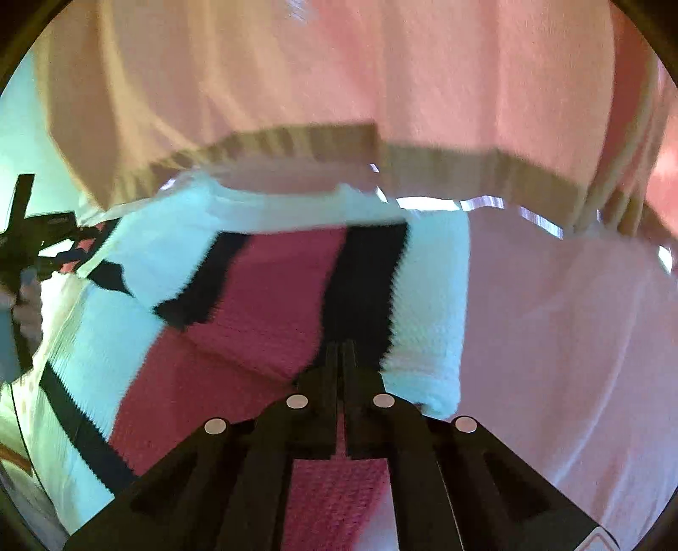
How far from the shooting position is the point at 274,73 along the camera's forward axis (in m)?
0.227

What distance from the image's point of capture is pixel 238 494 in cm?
4.2

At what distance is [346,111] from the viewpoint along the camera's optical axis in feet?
0.860

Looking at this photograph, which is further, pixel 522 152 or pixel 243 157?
pixel 243 157

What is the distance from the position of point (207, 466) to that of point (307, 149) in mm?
362

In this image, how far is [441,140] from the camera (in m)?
0.216

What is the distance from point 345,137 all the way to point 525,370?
32.3 centimetres

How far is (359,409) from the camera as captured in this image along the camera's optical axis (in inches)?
3.01

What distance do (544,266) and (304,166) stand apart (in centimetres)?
34.1

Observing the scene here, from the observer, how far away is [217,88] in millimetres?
245

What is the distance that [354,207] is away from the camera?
0.285 metres

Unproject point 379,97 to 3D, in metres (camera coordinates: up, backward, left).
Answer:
(0.173, -0.193, -0.037)

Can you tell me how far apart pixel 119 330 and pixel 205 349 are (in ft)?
0.466

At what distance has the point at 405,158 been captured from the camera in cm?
24.0

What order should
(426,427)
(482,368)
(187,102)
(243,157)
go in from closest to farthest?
(426,427)
(482,368)
(187,102)
(243,157)

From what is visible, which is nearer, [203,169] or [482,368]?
[482,368]

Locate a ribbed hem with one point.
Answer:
(427, 385)

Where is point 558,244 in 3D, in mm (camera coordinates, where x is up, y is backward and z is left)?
(50, -234, -270)
